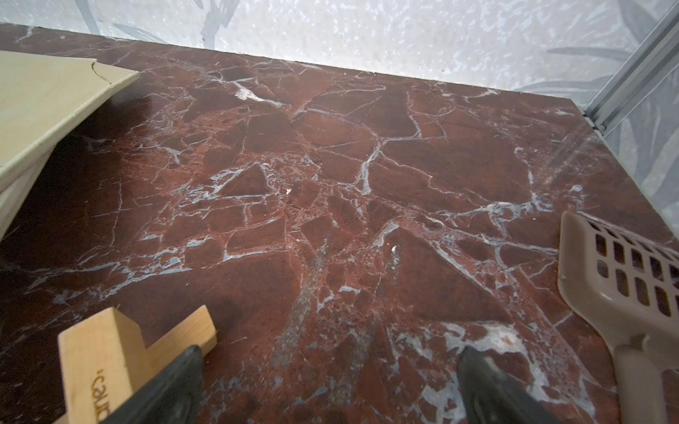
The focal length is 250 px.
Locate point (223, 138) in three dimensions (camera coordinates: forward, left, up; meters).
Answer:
(0.263, 0.123, 0.072)

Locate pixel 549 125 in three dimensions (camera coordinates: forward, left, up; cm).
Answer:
(33.0, -26.2, 10.1)

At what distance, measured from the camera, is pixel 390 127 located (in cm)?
30.0

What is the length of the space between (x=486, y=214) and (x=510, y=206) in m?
0.03

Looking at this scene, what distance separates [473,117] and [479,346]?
259 millimetres

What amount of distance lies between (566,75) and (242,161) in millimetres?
458

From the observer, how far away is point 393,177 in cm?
25.0

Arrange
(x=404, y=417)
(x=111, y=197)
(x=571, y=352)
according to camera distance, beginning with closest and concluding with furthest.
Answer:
(x=404, y=417) → (x=571, y=352) → (x=111, y=197)

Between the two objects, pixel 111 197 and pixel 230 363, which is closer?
pixel 230 363

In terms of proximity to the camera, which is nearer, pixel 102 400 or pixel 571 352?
pixel 102 400

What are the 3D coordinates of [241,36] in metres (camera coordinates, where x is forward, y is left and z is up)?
(0.392, 0.154, 0.256)

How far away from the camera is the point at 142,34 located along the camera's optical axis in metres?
0.41

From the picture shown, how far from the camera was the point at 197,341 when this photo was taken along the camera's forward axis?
0.439 feet

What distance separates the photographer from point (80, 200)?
202 mm

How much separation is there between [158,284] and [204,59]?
1.075ft

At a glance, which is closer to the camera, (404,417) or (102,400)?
(102,400)

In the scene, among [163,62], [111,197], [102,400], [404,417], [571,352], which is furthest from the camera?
[163,62]

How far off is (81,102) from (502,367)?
372 mm

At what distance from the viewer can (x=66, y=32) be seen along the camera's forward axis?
0.38 m

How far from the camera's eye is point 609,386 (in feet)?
0.53

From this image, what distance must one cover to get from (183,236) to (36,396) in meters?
0.11

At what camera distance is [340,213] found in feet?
0.72

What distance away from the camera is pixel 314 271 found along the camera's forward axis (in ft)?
0.61
